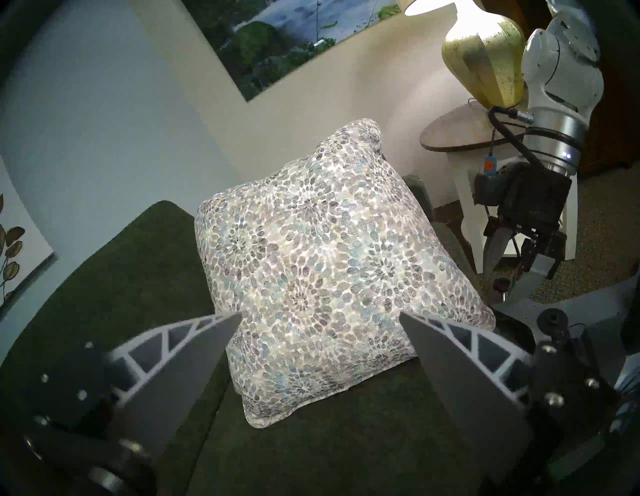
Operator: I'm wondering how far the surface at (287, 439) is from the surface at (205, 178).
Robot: 1381 mm
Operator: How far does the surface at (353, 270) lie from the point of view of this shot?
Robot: 329 mm
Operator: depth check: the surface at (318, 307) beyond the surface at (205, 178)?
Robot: no
